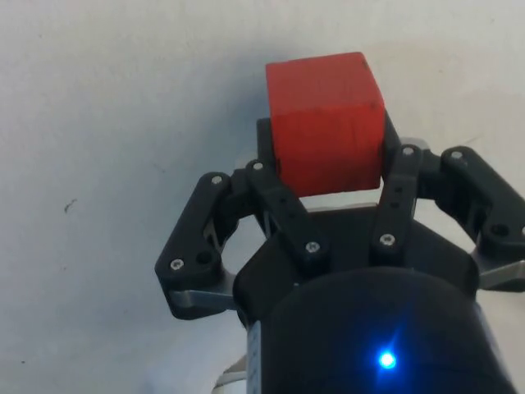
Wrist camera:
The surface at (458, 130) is 0.0 cm above the table.
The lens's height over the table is 30.7 cm.
